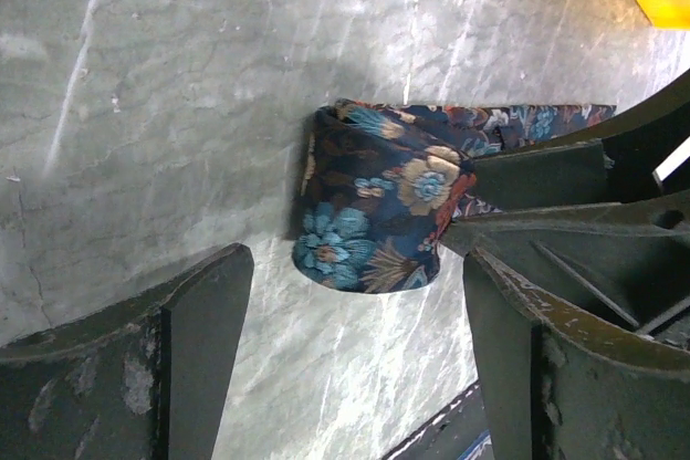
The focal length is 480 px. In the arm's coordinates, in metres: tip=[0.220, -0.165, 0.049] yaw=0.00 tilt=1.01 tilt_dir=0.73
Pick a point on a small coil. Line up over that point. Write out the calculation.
Small coil: pixel (376, 212)
Where the gripper would land: (322, 241)
Error right in the image ≈ 0.012 m
Error up in the image ≈ 0.010 m
Image right, in the arm's axes = (cos(yaw), sin(yaw)) = (cos(0.00), sin(0.00)) = (1.000, 0.000)
Image up, in the arm's axes = (-sin(yaw), cos(yaw)) = (0.000, 1.000)
Move = error right × image right + error up × image up = 0.012 × (1.000, 0.000) + 0.010 × (0.000, 1.000) = (0.012, 0.010) m
Target = tip + move = (0.220, -0.165) + (0.012, 0.010) = (0.232, -0.155) m
Length of the move = √(0.012² + 0.010²) = 0.016 m
Already lined up (within 0.02 m)? 0.016 < 0.02, so yes
